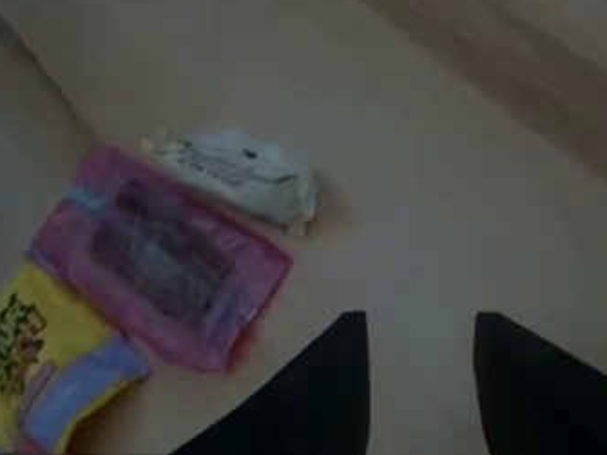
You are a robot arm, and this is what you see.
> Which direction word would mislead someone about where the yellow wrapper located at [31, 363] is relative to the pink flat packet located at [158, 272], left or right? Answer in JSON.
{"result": "right"}
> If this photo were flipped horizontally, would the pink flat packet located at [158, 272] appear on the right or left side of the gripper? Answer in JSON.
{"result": "right"}
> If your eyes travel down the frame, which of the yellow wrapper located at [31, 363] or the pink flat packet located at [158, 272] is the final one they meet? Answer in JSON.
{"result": "the yellow wrapper"}
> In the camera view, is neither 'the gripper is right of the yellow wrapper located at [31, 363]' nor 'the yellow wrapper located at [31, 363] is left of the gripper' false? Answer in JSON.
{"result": "yes"}
